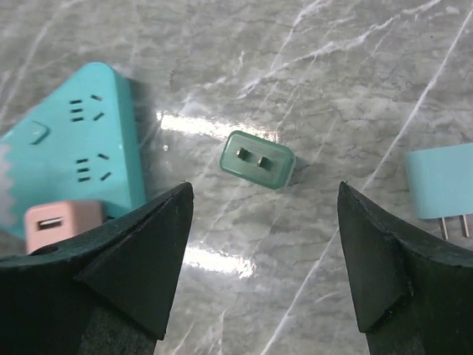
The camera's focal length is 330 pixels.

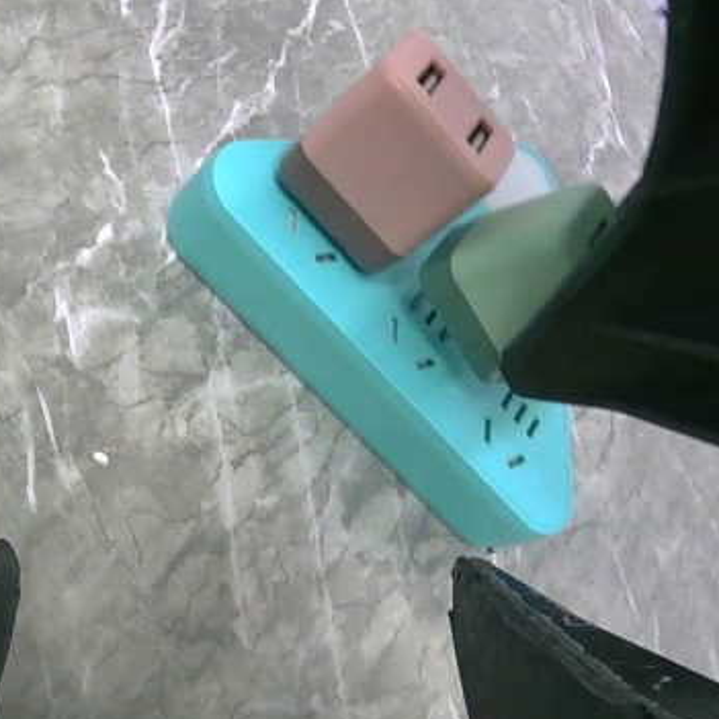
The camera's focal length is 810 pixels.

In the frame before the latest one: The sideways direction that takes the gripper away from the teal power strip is right.
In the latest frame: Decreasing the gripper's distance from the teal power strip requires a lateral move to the right.
